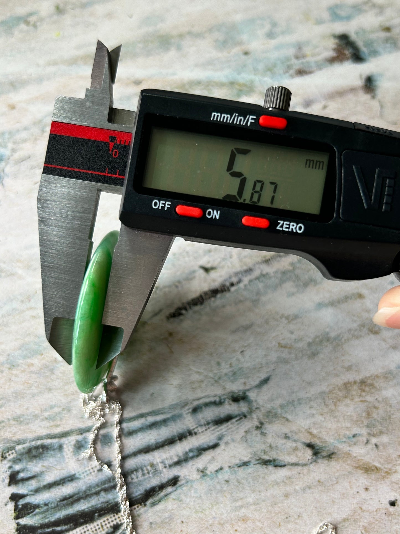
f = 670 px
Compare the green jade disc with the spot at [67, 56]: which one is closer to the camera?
The green jade disc is closer to the camera.
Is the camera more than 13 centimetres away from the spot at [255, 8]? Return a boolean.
true
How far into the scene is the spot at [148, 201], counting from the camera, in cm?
About 14.6 centimetres from the camera.
